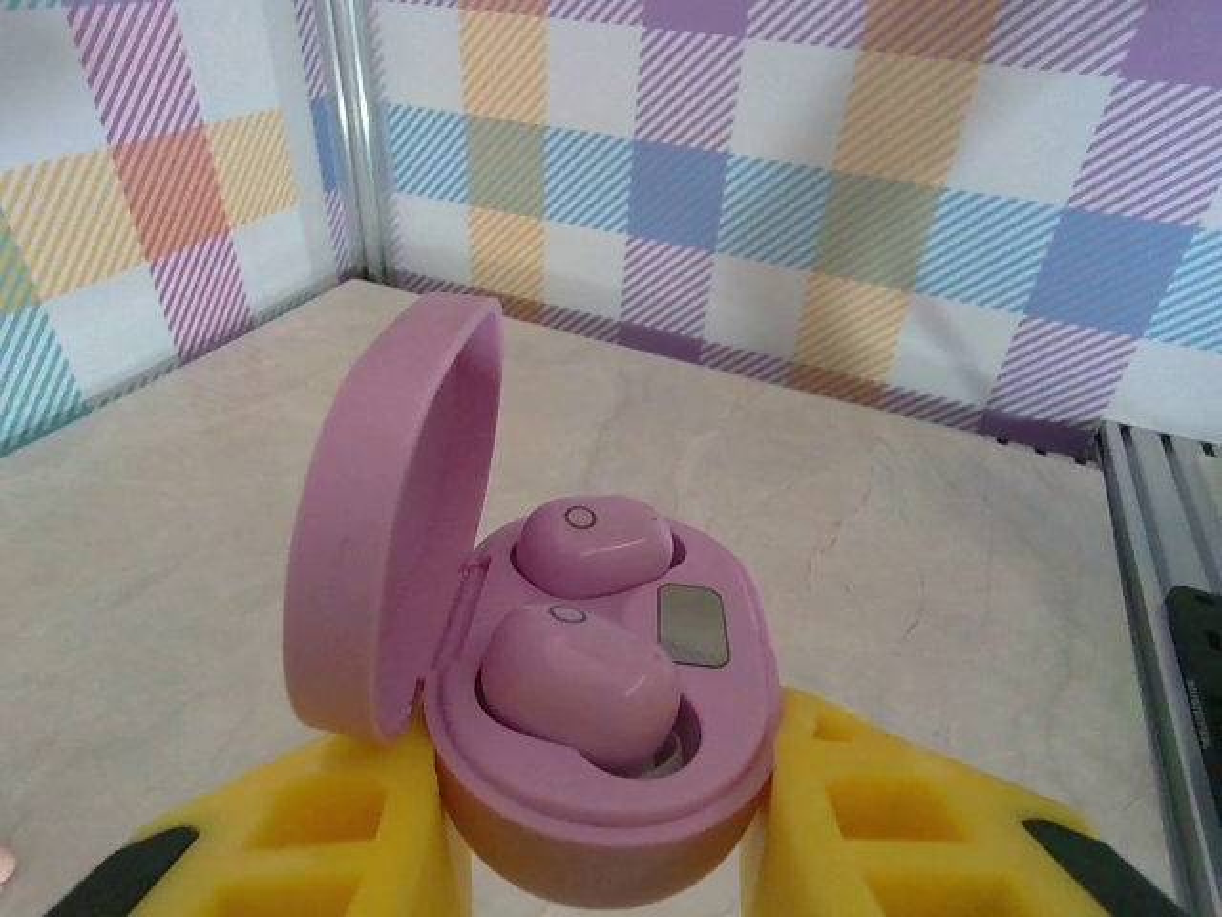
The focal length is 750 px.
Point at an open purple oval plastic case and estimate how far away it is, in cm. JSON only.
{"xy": [392, 516], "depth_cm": 5.7}
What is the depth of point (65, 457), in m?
0.51
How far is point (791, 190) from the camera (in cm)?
63.6
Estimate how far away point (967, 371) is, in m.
0.65
